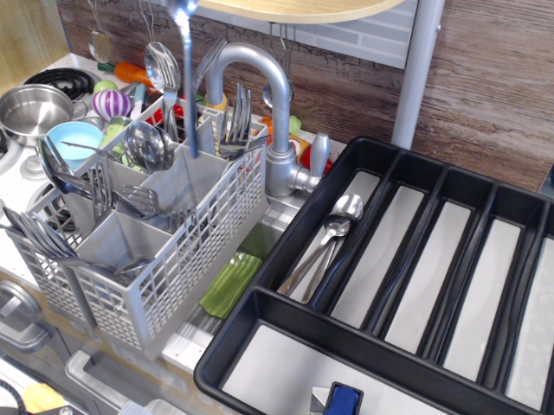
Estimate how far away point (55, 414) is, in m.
0.274
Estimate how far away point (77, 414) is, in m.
0.274
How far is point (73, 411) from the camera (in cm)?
27.5
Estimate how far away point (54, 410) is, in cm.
27.6
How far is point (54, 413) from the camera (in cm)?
27.5
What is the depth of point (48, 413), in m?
0.275
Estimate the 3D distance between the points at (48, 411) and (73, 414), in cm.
1.4
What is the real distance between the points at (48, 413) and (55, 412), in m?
0.004
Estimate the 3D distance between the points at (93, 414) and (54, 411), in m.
0.021
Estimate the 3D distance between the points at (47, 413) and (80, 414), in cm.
1.7
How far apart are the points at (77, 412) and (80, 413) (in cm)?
0.2
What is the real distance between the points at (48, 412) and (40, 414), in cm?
0.4
